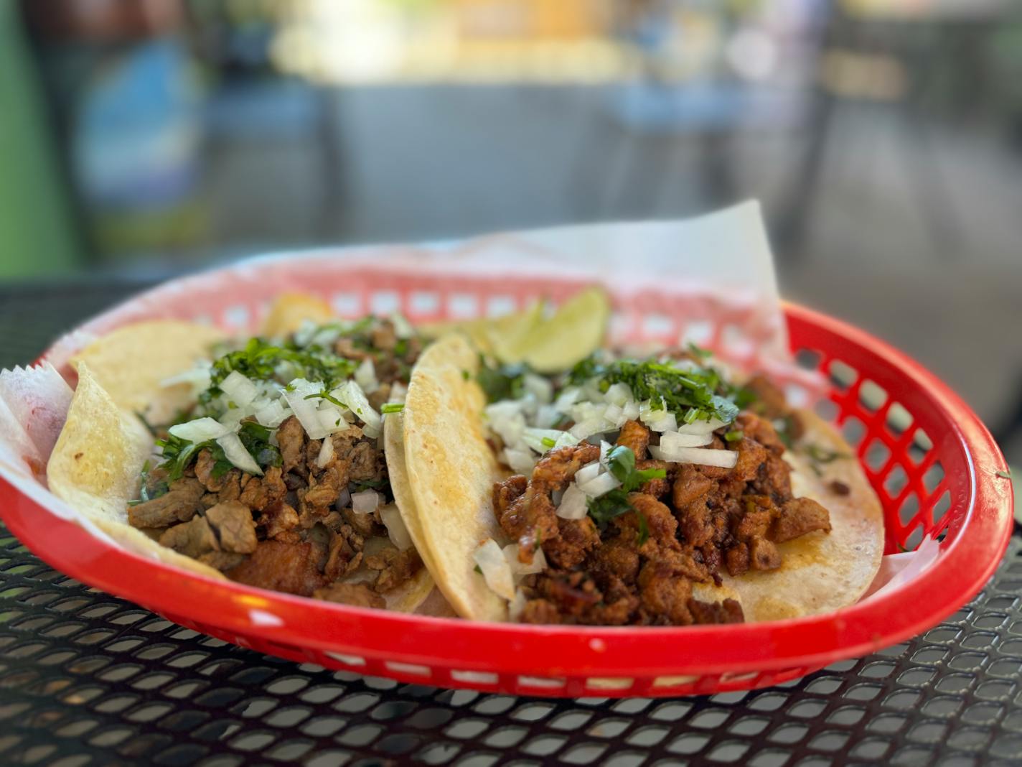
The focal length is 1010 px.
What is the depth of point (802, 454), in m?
0.28
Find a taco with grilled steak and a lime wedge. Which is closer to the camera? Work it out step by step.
Taco with grilled steak: pixel (626, 492), depth ≈ 22.6 cm
Lime wedge: pixel (568, 332), depth ≈ 30.4 cm
Comparison: 22.6 < 30.4
Closer: taco with grilled steak
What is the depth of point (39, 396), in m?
0.23
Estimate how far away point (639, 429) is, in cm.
23.4
